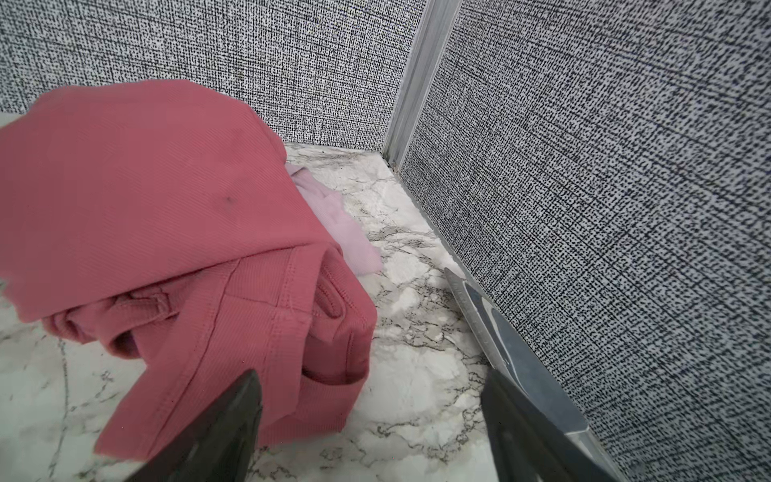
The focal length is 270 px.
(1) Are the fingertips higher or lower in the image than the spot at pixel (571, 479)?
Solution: higher
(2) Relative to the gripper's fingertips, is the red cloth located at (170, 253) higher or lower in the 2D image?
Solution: higher
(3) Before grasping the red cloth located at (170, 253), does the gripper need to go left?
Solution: yes
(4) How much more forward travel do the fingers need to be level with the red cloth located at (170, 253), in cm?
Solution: 6.3 centimetres
